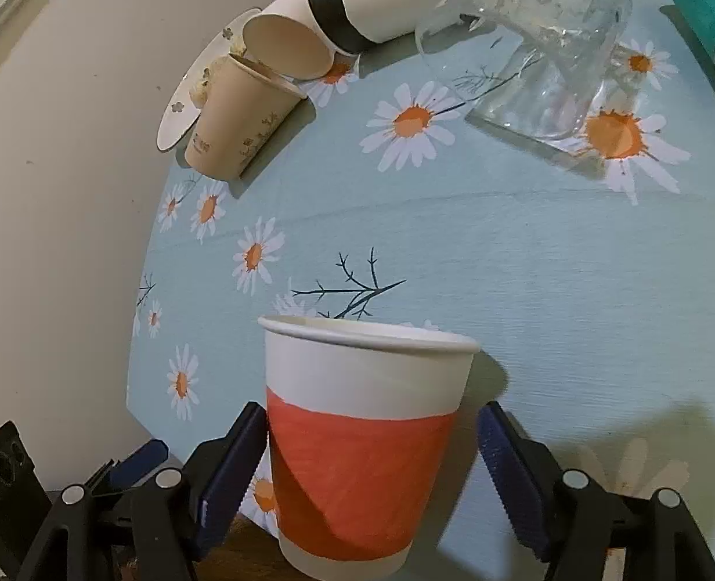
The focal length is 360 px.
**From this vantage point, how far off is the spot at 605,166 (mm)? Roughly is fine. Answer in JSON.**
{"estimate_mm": 114}

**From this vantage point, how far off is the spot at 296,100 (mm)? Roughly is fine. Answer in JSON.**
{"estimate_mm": 229}

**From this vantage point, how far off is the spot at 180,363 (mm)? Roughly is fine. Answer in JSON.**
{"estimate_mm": 280}

